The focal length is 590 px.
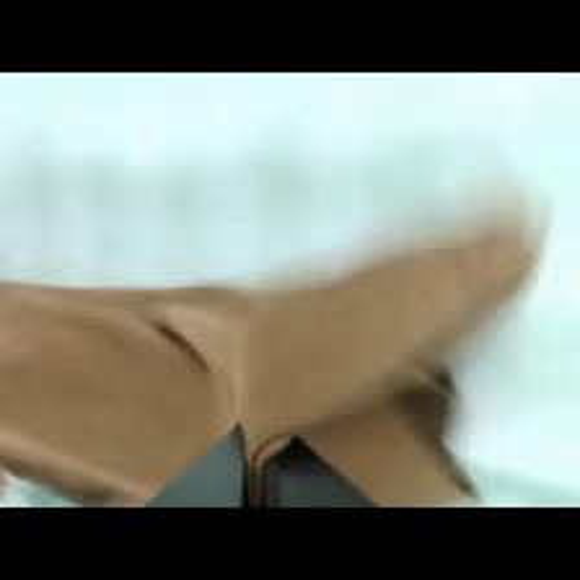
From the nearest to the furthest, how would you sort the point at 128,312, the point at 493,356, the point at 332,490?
the point at 332,490
the point at 493,356
the point at 128,312

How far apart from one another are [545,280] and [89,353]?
0.980ft

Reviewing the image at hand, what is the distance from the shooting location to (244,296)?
0.385m

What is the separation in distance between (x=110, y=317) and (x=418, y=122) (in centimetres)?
24.9

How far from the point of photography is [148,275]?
437 millimetres

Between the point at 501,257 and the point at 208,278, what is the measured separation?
189mm

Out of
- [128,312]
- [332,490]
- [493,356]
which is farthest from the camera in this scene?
[128,312]

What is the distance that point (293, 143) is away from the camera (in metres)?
0.345

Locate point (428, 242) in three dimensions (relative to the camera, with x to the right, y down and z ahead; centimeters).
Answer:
(9.4, -4.3, 31.5)

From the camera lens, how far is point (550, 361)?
29.7 centimetres

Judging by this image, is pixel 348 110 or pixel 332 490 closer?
pixel 332 490

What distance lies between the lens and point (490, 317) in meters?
0.308

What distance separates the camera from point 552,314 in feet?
0.954

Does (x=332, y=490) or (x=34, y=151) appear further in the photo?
(x=34, y=151)

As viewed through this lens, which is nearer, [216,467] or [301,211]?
[216,467]

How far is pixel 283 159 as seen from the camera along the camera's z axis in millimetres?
352

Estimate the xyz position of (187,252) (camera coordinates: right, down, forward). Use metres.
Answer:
(-0.045, -0.049, 0.412)

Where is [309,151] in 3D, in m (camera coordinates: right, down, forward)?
(0.033, -0.098, 0.341)

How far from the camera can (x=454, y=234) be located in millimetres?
306

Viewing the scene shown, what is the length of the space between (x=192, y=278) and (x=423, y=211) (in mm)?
168

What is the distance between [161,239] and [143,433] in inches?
5.40

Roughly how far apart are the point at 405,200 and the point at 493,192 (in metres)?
0.045

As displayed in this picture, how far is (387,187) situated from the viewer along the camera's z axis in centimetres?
32.0
